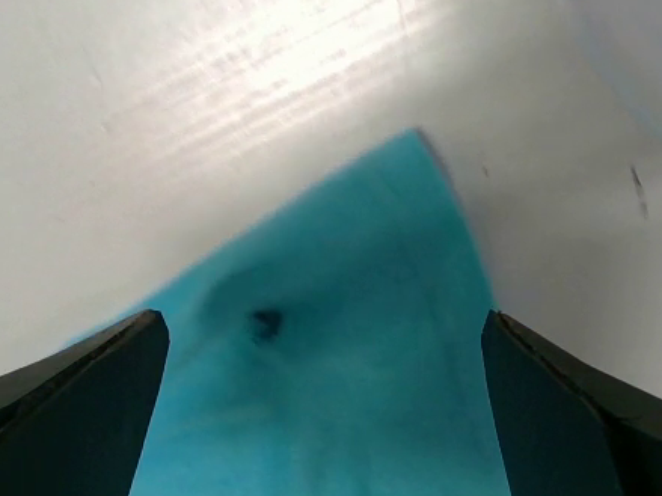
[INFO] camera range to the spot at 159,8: 0.163m.
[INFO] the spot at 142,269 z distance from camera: 0.185m.
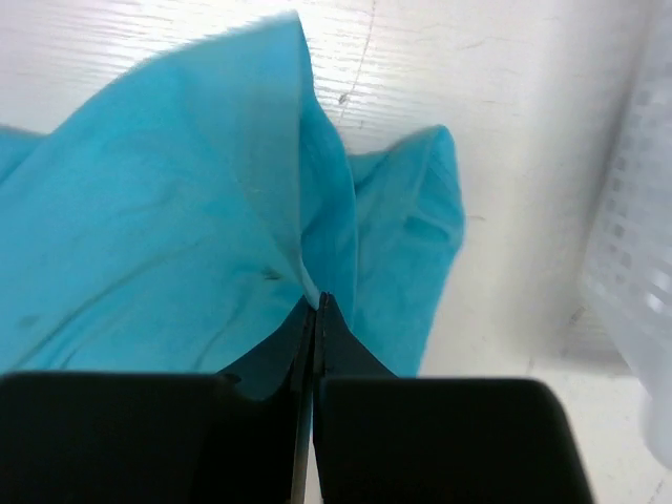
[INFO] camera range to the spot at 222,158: 0.191m.
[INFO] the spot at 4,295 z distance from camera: 0.198m.
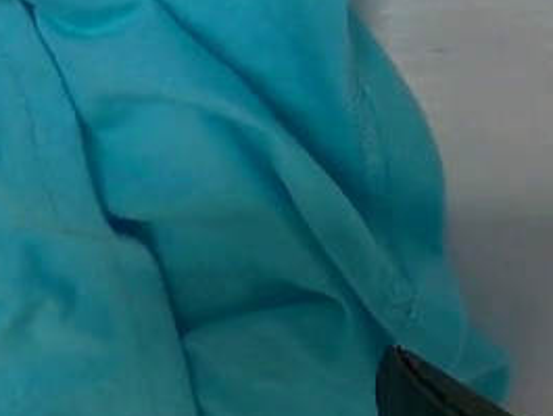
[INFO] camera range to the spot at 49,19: 0.188m.
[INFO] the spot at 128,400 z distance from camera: 0.224m.
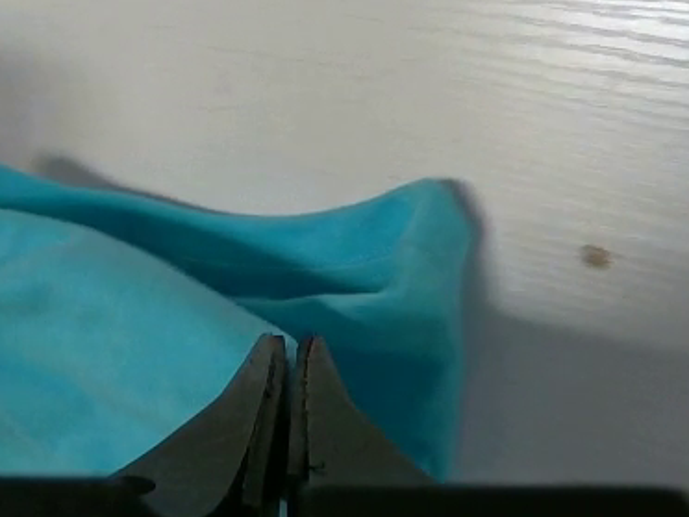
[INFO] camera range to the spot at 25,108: 0.276m.
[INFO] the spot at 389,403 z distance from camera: 0.188m.
